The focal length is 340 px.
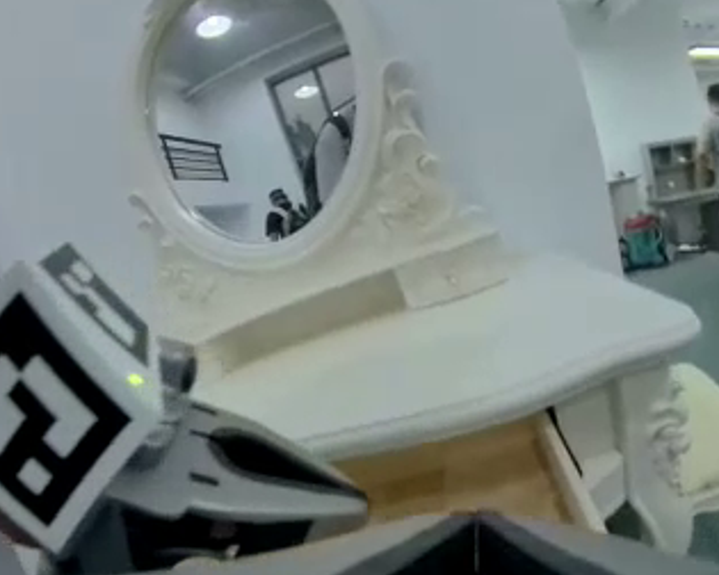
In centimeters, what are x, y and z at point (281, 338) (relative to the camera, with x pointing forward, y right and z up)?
(73.6, -16.3, -10.4)

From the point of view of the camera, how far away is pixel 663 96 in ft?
8.216

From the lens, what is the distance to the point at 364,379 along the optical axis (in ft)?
1.245

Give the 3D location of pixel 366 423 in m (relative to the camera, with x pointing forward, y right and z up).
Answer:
(0.285, 0.002, -0.115)

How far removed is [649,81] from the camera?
99.04 inches

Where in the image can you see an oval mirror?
(256, 90)

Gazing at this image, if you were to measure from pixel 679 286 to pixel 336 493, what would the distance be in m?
2.659

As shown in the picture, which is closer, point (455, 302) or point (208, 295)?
point (455, 302)

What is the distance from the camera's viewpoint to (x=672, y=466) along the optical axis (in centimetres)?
23.8

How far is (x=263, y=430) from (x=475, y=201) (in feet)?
1.870

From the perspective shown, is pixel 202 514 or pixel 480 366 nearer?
pixel 202 514

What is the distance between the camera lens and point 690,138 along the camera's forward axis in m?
2.447

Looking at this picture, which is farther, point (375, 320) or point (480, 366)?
point (375, 320)

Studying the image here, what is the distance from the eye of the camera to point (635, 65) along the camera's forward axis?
252.2 centimetres

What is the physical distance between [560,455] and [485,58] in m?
0.687

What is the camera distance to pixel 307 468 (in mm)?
181

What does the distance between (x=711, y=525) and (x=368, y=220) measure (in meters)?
0.898

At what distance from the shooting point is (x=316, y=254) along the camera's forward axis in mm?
688
